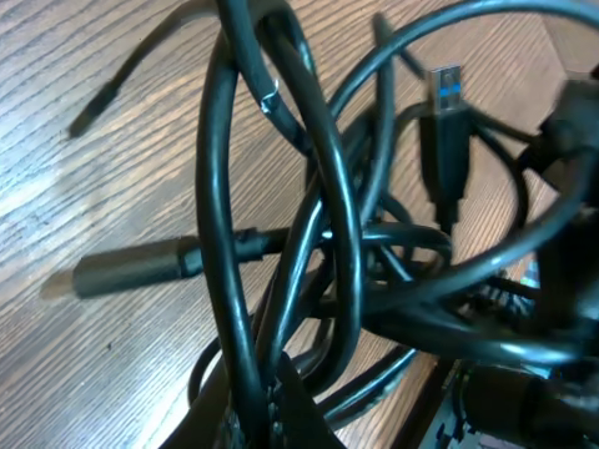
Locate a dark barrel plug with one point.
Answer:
(122, 270)

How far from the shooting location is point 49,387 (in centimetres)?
22.4

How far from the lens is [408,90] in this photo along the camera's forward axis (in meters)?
0.444

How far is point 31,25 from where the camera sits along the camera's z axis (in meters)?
0.236

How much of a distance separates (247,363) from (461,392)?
0.376 m

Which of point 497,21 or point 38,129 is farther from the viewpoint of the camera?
point 497,21

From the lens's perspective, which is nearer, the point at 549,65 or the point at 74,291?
the point at 74,291

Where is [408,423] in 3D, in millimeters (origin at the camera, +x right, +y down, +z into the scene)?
(103, 189, 394)

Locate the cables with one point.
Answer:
(336, 237)

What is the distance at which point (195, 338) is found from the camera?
0.917 feet

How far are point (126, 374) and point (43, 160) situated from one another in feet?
0.474

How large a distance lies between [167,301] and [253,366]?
21.2 cm

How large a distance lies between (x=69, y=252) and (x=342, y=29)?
31.8 cm

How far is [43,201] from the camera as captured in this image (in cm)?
23.1

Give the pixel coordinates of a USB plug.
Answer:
[444,119]

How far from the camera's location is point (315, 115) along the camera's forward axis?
0.085 m

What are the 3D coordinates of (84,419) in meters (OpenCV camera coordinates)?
(-0.131, 0.119, 0.233)

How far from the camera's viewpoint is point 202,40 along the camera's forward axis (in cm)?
30.6

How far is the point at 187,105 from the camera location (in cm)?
29.3

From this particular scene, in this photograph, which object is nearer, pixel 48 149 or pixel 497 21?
pixel 48 149
